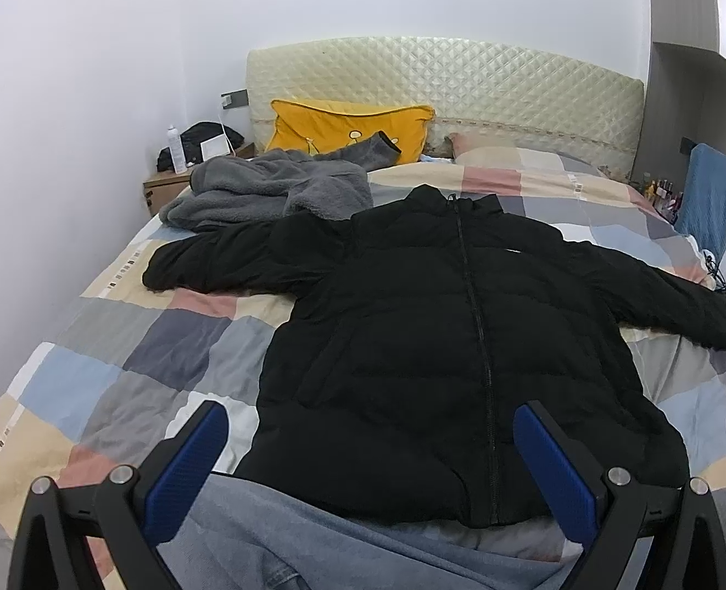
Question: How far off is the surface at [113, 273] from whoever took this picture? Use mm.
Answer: About 689 mm.

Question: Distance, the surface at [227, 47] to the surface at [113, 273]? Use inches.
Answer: Roughly 47.5 in.

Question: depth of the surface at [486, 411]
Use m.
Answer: I'd say 0.325 m.

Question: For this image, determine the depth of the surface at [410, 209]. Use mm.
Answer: I'd estimate 679 mm.

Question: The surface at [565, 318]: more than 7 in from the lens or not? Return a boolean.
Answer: true

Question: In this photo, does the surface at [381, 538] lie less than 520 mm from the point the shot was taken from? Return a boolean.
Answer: true

